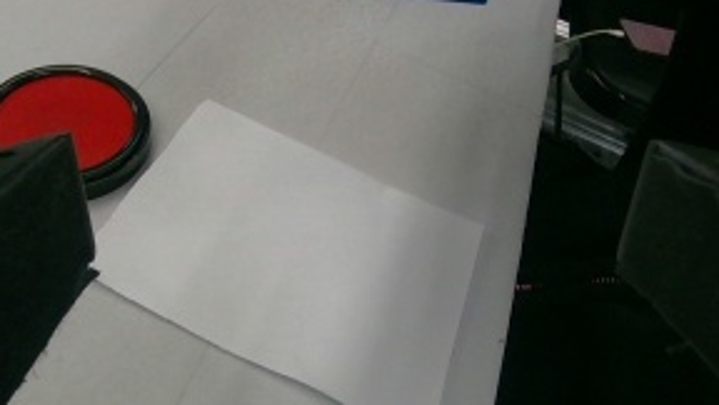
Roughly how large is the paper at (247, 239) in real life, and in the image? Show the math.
Physical span ~ 14.7 cm
Opposite edges: (134, 187), (456, 335)
Apparent span = sqrt((456 - 134)**2 + (335 - 187)**2) = 354 px
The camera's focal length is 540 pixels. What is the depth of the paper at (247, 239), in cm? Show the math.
Depth = focal length * physical span / apparent span = 540 * 14.7 / 354 = 22.4 cm
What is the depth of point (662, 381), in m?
0.234
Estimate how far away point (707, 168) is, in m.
0.066
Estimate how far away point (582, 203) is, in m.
0.300
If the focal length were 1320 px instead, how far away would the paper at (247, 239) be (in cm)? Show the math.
Depth = focal length * physical span / apparent span = 1320 * 14.7 / 354 = 54.8 cm
